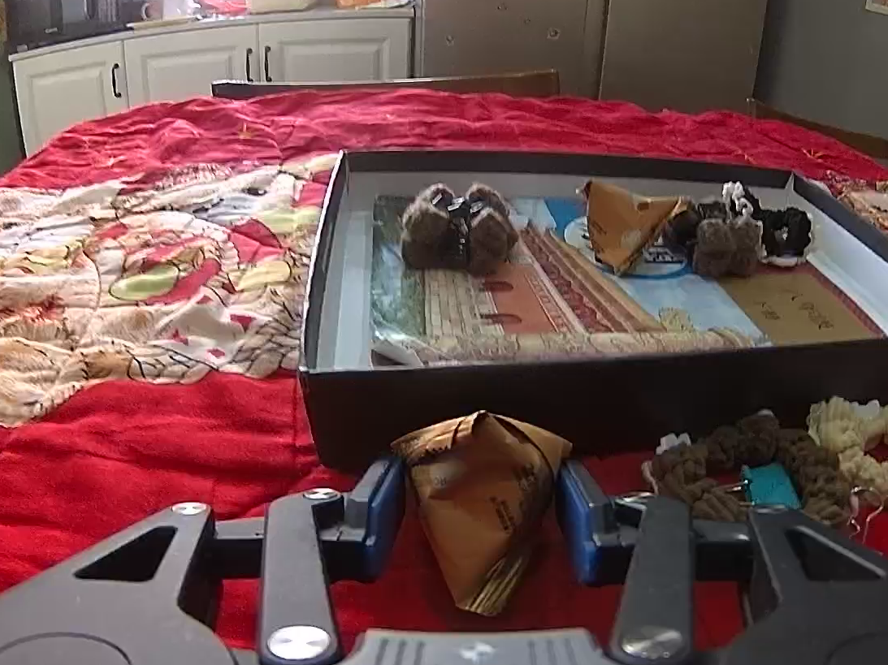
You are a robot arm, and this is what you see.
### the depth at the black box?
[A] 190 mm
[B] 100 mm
[A] 190 mm

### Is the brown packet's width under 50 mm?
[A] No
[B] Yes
[B] Yes

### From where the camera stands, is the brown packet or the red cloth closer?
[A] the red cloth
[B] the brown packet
[B] the brown packet

